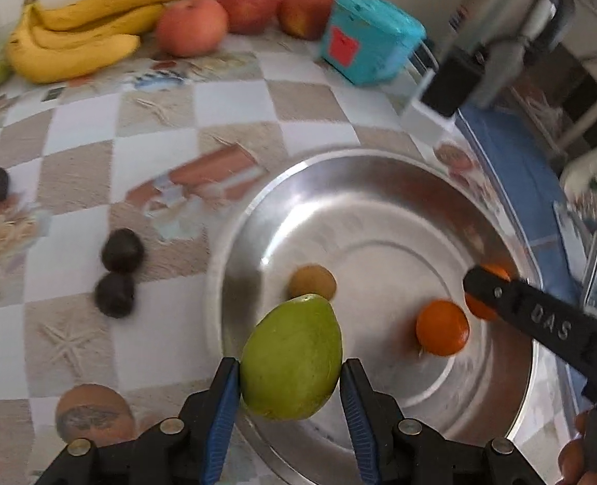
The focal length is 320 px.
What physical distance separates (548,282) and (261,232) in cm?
30.2

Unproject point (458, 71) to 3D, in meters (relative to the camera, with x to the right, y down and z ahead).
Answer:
(0.142, -0.157, 0.230)

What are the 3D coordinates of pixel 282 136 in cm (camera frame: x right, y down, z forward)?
(-1.2, -8.6, 24.7)

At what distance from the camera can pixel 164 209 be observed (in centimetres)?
19.8

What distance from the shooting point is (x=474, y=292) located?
0.163 metres

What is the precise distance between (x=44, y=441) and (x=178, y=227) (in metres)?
0.163

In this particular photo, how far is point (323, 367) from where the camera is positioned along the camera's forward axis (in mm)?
105

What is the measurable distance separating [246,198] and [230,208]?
0.035 m

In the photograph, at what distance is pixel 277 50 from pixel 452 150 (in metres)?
0.219

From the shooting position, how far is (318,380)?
0.103 metres

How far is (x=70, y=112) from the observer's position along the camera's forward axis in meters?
0.216

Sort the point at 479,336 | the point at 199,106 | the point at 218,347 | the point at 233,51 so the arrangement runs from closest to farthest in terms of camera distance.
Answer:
the point at 218,347, the point at 479,336, the point at 199,106, the point at 233,51

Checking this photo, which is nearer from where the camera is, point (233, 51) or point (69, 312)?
point (69, 312)

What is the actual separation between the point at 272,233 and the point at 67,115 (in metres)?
0.221

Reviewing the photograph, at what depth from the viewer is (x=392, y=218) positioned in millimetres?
235

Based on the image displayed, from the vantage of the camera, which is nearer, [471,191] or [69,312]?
[69,312]

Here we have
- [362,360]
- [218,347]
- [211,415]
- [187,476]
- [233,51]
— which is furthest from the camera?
[233,51]

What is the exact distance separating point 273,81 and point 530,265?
1.019ft

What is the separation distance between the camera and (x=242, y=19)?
0.962 feet

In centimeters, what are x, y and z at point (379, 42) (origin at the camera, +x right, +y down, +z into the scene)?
(7.9, -19.7, 25.9)

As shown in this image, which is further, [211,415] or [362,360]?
[362,360]

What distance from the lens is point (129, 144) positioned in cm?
21.5

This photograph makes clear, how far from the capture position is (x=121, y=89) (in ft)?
0.783
